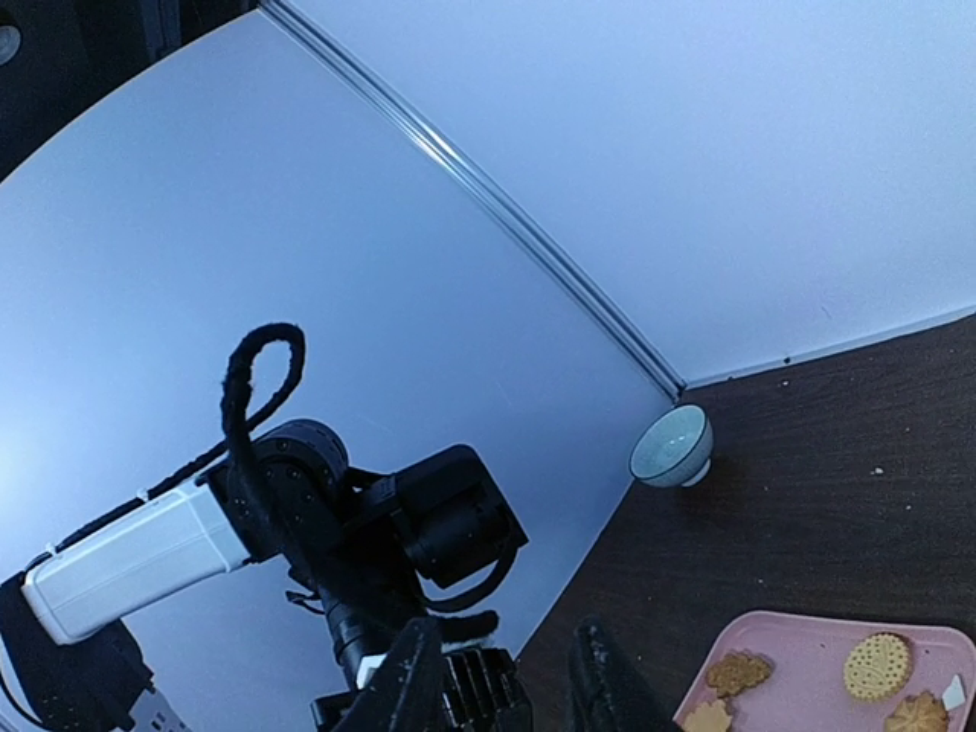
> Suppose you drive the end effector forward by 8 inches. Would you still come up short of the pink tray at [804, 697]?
nope
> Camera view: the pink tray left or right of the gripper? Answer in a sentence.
To grasp the pink tray, the jaws have to slide right.
